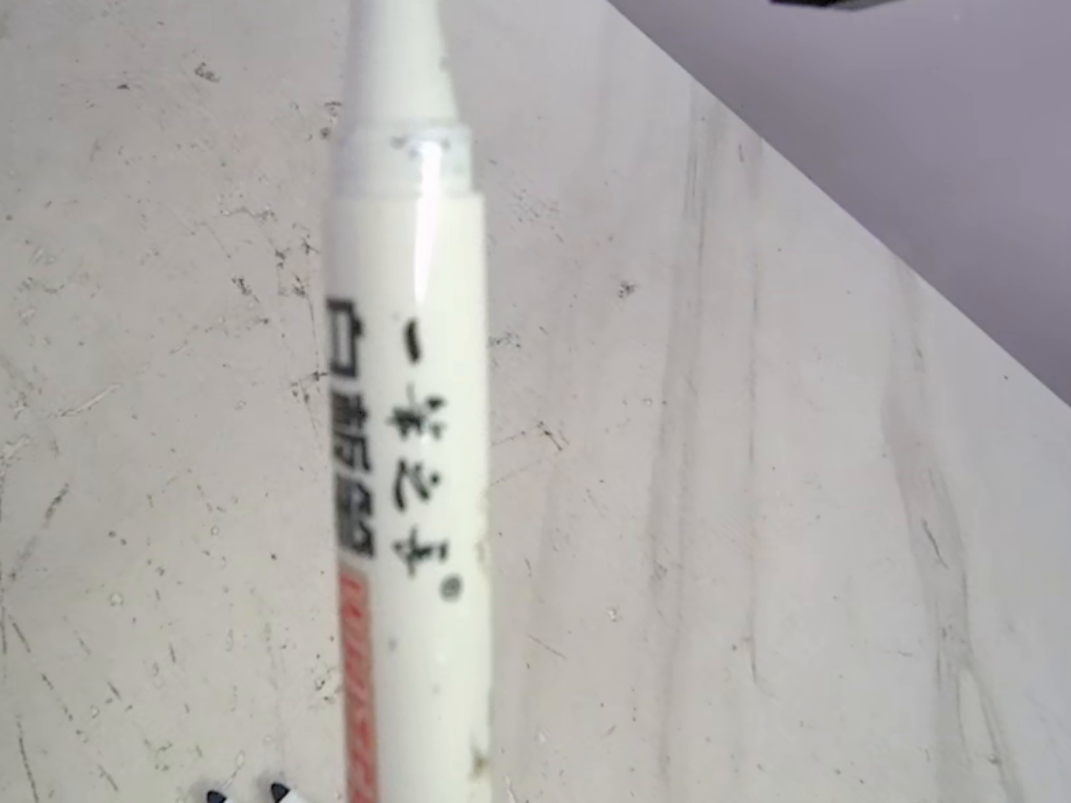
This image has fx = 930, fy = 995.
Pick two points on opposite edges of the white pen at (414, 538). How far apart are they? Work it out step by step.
Physical size ~ 1.3 cm
Edge pixels: (337, 540), (487, 537)
Size in pixels = sqrt((487 - 337)**2 + (540 - 537)**2) = 150 px
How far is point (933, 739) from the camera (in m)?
0.344
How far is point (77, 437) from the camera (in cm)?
27.7
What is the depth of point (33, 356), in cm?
28.6
